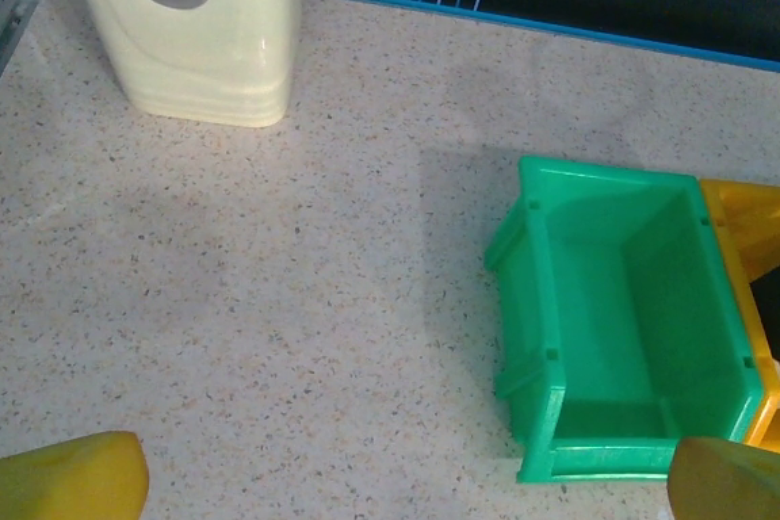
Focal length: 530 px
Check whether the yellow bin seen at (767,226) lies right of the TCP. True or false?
True.
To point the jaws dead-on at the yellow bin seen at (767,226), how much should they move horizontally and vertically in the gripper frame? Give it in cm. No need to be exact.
Right by 25cm / down by 7cm.
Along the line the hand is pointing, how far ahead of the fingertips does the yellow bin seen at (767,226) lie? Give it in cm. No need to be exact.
28cm.
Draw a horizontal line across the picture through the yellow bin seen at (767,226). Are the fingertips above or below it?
Below.
